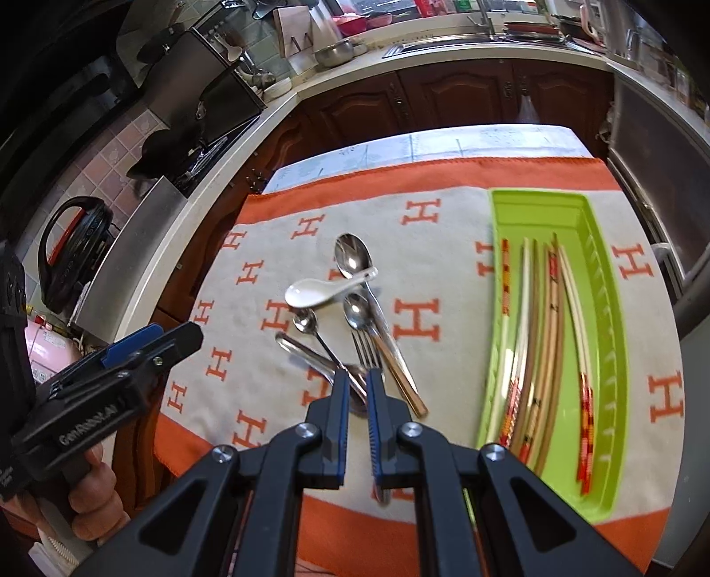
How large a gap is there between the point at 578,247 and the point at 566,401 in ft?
0.527

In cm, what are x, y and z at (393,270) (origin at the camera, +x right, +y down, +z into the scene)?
(4.1, -3.8, 28.9)

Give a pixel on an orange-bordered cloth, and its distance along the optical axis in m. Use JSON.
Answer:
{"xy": [444, 222], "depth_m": 0.295}

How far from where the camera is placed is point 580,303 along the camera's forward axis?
18.4 cm

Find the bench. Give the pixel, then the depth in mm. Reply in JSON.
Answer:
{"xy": [488, 138], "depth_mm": 355}

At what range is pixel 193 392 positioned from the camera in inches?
12.60

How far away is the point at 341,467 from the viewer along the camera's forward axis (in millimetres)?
69

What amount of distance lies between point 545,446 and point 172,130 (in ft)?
3.126

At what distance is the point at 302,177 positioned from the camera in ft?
1.634

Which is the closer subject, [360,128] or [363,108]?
[363,108]

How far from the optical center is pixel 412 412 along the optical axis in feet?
0.681

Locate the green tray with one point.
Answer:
[613, 311]

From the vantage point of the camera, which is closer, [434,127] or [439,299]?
[439,299]

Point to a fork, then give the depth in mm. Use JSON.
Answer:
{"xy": [366, 351], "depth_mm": 255}

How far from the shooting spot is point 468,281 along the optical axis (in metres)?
0.248

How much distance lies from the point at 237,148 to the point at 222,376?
52.8 centimetres

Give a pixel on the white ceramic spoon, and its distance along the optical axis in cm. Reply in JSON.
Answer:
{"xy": [320, 291], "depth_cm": 30.5}

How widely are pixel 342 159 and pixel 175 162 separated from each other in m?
0.537

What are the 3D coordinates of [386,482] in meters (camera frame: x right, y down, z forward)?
(0.009, 0.051, 0.066)

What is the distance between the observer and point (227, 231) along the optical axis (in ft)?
1.783

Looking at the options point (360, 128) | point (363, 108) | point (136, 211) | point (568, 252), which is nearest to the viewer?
point (568, 252)

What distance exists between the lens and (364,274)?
0.287 m

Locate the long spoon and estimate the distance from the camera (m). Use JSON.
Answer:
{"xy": [355, 266], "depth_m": 0.298}
